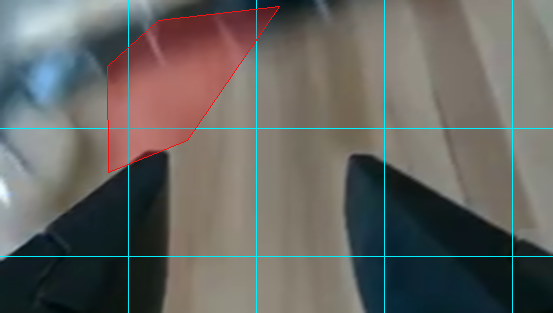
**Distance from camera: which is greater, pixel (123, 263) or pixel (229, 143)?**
pixel (229, 143)

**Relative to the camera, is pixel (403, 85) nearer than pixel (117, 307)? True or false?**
false

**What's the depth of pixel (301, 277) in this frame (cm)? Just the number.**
52.1

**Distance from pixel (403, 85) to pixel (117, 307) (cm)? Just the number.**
54.1

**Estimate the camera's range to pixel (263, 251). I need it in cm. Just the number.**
54.6

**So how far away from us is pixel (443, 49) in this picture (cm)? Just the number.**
59.6

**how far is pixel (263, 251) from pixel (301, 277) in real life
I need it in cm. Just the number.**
4.2

